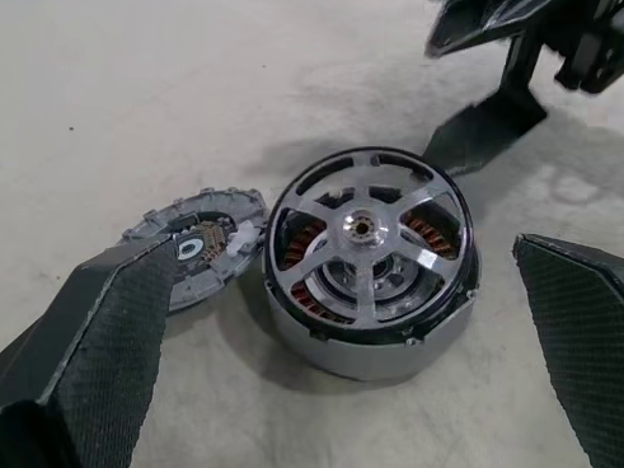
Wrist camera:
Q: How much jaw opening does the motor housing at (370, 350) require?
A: approximately 0.076 m
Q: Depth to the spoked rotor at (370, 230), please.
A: approximately 0.183 m
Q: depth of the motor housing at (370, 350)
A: approximately 0.156 m
